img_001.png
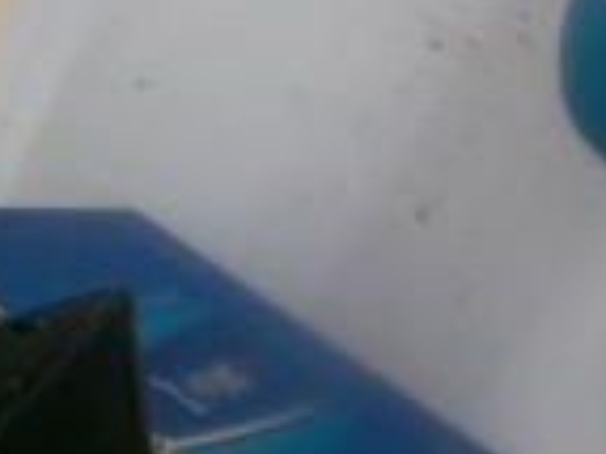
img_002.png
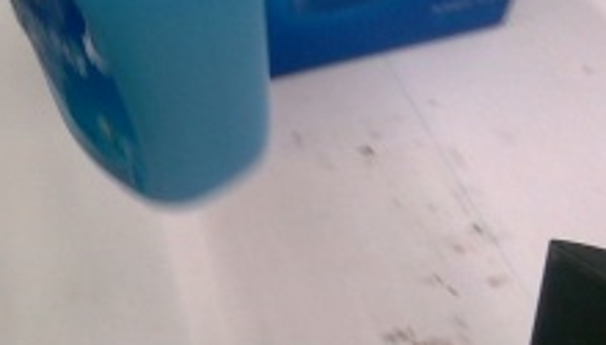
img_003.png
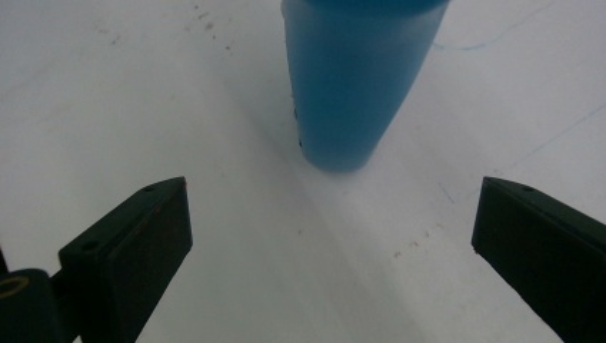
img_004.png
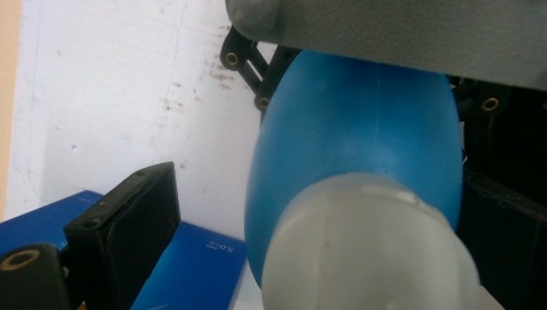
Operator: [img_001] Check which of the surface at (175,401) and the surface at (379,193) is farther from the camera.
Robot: The surface at (379,193)
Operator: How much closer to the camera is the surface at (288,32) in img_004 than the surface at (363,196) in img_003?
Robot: 12.8 centimetres
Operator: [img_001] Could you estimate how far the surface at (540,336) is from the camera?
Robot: Approx. 40.0 centimetres
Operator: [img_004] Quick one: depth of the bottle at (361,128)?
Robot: Approx. 6.9 centimetres
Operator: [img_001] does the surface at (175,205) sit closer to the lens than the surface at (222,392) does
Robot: No
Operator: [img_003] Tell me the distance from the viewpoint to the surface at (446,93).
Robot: Approx. 19.7 centimetres
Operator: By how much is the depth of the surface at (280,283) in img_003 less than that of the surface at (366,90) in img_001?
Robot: 25.1 centimetres
